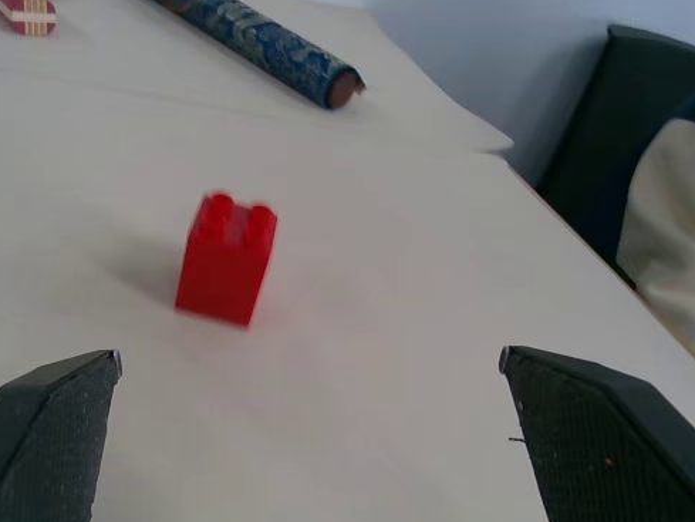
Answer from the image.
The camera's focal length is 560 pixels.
Measure the red cube for me, longest side. No need to be exact.
0.05 metres
Check whether the width of the red cube is under 0.02 metres. (yes/no)
No
